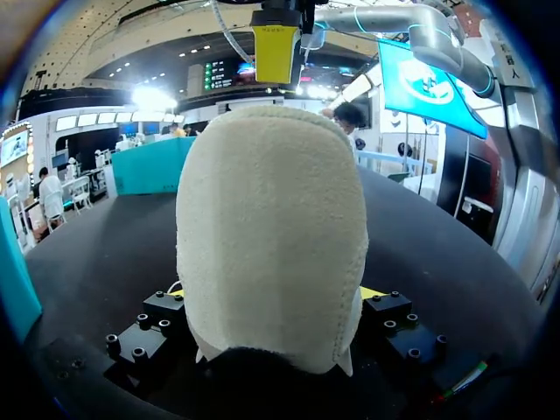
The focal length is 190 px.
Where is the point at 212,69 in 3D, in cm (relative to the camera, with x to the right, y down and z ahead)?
(-225.5, -493.3, 456.5)

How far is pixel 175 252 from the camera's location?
189 millimetres

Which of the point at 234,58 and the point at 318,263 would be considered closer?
the point at 318,263

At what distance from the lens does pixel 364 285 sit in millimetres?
145

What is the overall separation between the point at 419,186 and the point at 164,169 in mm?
2005

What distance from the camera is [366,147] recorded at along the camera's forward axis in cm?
475.5

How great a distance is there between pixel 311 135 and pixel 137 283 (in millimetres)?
194

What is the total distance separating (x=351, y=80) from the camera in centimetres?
430.0

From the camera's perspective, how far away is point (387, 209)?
32.3cm

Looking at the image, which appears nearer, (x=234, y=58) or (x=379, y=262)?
(x=379, y=262)

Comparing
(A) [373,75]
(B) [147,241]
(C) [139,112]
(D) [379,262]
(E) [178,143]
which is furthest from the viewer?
(C) [139,112]

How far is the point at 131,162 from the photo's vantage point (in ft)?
1.262

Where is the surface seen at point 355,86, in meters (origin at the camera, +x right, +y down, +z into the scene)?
(2.411, -4.004, 4.387)

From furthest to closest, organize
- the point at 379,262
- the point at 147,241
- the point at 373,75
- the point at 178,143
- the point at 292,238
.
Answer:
the point at 373,75 > the point at 178,143 > the point at 147,241 > the point at 379,262 > the point at 292,238

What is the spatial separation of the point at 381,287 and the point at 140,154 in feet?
1.858

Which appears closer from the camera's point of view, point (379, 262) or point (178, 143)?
point (379, 262)

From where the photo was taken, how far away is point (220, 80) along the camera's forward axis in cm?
476.2

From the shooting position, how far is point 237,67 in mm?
4601

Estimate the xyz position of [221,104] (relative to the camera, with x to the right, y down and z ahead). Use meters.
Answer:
(-1.932, -3.749, 5.308)

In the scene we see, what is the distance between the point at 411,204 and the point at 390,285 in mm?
313

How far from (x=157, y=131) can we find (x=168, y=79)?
2.084 m

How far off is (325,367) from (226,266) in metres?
0.052

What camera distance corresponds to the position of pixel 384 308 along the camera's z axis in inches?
2.50
